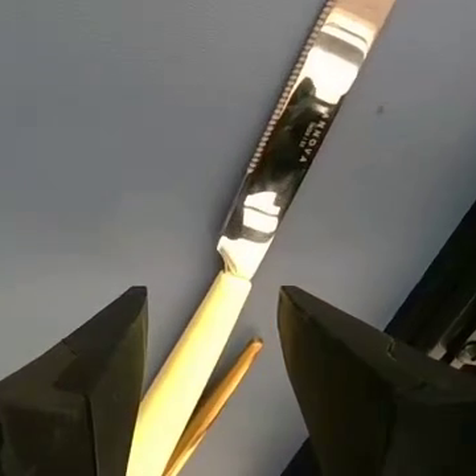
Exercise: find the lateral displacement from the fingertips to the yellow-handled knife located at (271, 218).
0.017 m to the right
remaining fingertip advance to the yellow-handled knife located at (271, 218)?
roughly 0.032 m
